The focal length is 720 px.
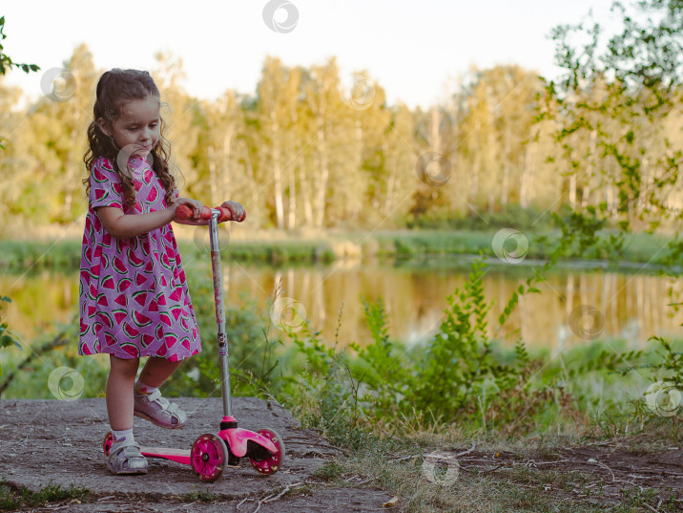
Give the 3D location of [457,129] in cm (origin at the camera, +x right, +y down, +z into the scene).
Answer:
(528, -578, 3259)

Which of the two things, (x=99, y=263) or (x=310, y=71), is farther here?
(x=310, y=71)

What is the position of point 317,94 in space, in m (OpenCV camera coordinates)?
(-1.02, -6.82, 30.08)

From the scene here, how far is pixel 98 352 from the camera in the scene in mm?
2470

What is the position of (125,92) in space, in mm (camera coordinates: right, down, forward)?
(-748, -568, 2478)

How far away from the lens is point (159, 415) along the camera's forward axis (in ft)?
9.04

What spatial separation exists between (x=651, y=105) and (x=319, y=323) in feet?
30.6

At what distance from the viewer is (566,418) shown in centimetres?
458

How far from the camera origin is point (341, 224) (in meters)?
31.5

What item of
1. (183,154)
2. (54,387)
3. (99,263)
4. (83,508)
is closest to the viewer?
(83,508)

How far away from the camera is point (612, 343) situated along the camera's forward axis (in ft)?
35.4

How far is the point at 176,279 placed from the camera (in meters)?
2.64

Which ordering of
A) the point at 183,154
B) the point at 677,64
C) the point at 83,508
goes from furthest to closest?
the point at 183,154 > the point at 677,64 > the point at 83,508

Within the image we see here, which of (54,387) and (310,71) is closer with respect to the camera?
(54,387)

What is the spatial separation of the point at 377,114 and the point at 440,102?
2910 mm

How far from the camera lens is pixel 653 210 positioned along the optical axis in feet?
16.2

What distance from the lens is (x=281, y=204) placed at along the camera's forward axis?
32.1 m

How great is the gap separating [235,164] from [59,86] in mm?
23728

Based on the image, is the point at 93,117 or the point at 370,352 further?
the point at 370,352

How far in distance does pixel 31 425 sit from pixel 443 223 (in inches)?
1028

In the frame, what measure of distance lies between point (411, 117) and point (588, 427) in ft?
103

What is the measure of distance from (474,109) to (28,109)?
56.8ft

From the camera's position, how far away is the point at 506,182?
106 feet
